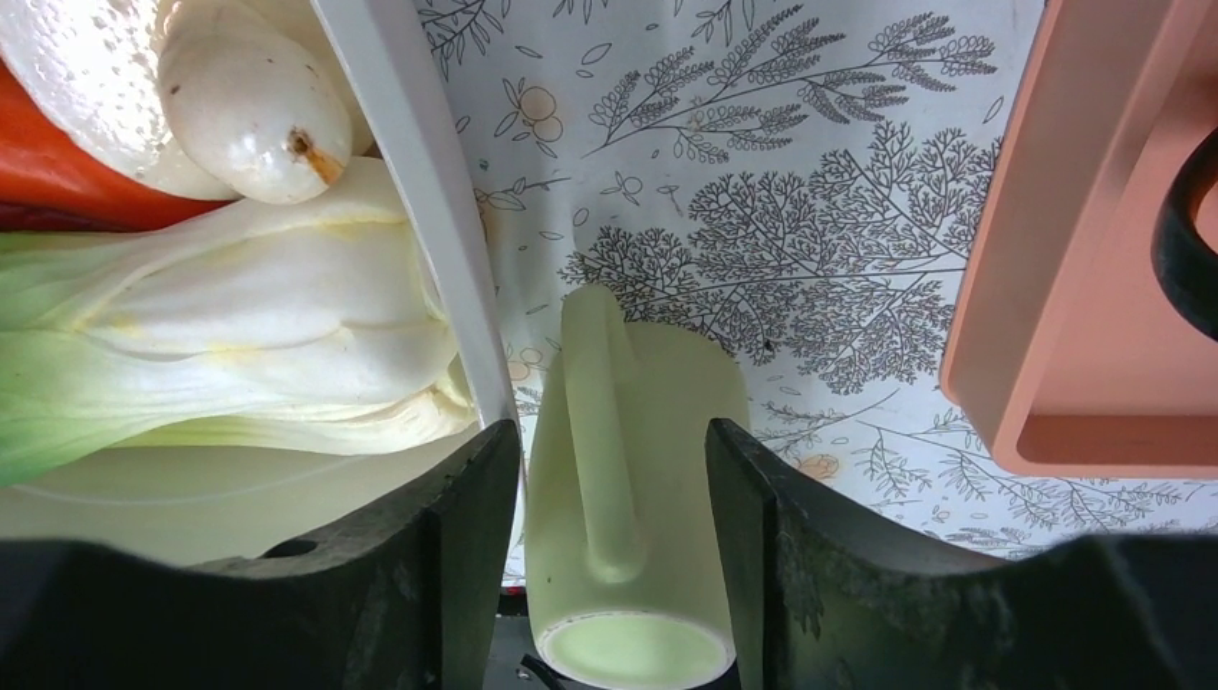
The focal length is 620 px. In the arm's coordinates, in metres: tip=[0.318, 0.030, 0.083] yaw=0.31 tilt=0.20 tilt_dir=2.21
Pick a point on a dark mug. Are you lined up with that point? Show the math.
Dark mug: at (1181, 255)
Spot straight below the gripper: (623, 316)
Error right in the picture ≈ 0.110 m
Error up in the picture ≈ 0.047 m
Picture right, in the arm's axes = (cos(yaw), sin(yaw)) = (cos(0.31), sin(0.31)) = (0.952, 0.305)
Picture up, in the arm's axes = (-sin(yaw), cos(yaw)) = (-0.305, 0.952)
Move = error right · picture right + error up · picture up = 0.110 · (0.952, 0.305) + 0.047 · (-0.305, 0.952) = (0.090, 0.078) m
New position = tip + move = (0.318, 0.030) + (0.090, 0.078) = (0.408, 0.108) m
Length of the move = √(0.090² + 0.078²) = 0.119 m
Lined up (within 0.02 m)? 0.119 ≥ 0.02, so no
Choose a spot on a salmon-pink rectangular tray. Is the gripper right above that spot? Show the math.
Salmon-pink rectangular tray: at (1080, 373)
Spot straight below the gripper: (623, 316)
Error right in the picture ≈ 0.154 m
Error up in the picture ≈ -0.030 m
Picture right, in the arm's axes = (cos(yaw), sin(yaw)) = (cos(0.31), sin(0.31)) = (0.952, 0.305)
Picture up, in the arm's axes = (-sin(yaw), cos(yaw)) = (-0.305, 0.952)
Move = error right · picture right + error up · picture up = 0.154 · (0.952, 0.305) + (-0.030) · (-0.305, 0.952) = (0.156, 0.018) m
New position = tip + move = (0.318, 0.030) + (0.156, 0.018) = (0.474, 0.048) m
Length of the move = √(0.156² + 0.018²) = 0.157 m
Lined up (within 0.02 m)? 0.157 ≥ 0.02, so no
